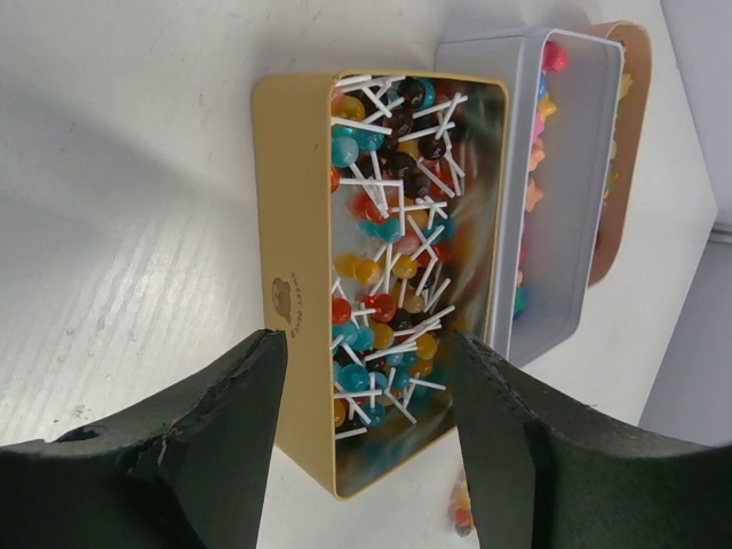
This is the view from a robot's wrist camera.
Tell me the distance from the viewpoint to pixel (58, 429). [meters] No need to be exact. Depth: 0.19m.
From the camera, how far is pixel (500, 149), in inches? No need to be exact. I'd say 10in.
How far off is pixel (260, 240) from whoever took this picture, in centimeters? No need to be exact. It's about 22cm away.
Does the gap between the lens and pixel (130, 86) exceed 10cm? Yes
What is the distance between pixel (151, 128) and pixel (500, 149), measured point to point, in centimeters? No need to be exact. Looks like 16cm.
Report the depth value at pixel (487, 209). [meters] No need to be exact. Maybe 0.27m.
